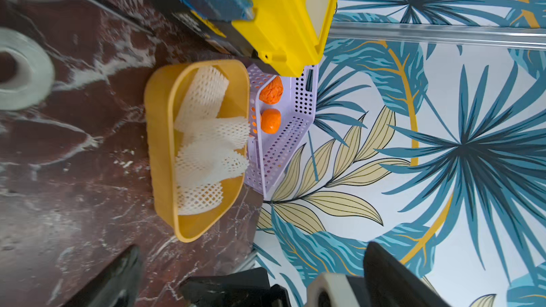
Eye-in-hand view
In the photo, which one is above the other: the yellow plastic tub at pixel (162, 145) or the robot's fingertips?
The yellow plastic tub at pixel (162, 145).
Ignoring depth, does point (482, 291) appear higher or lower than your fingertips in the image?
Lower.
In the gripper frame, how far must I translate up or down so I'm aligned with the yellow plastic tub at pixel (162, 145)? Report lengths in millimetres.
56 mm down.
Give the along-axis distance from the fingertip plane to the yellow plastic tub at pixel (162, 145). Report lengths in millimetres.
~168 mm.
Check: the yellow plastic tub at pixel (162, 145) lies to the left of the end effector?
Yep.
